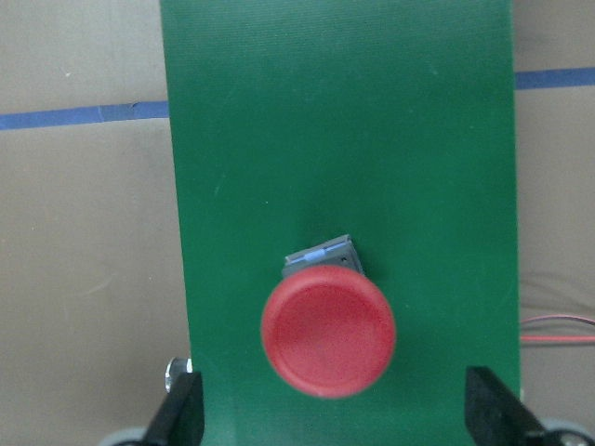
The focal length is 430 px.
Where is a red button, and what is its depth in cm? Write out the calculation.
Location: (327, 330)
Edge pixels: (261, 331), (395, 331)
Size in pixels = 395 − 261 = 134 px
Physical size ≈ 4.8 cm
Depth = focal length × physical size ÷ size in pixels = 430 × 4.8 ÷ 134 = 15.4 cm
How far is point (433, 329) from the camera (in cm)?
19.0
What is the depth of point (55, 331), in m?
0.29
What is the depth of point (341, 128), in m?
0.19
